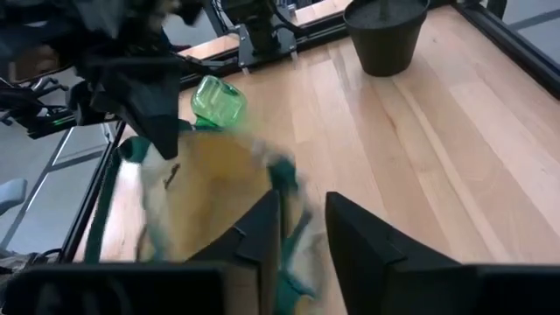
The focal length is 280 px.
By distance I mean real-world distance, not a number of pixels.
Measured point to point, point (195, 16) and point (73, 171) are 229.5 centimeters apart.
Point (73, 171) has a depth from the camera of 203.5 centimeters.
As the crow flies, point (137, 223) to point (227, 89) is 25.3 centimeters.
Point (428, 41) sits 48.7 centimeters from the camera.
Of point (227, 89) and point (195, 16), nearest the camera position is point (195, 16).
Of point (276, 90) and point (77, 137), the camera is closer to point (276, 90).
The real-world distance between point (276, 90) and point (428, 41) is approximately 27.6 centimeters.
